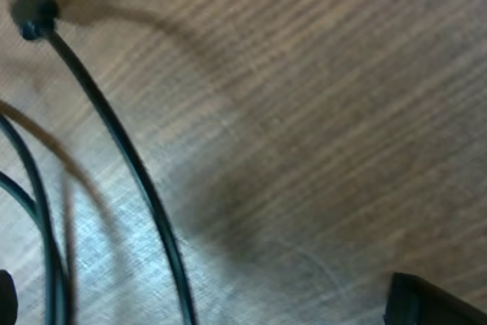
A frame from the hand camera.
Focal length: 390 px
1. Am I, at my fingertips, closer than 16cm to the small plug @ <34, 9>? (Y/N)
Y
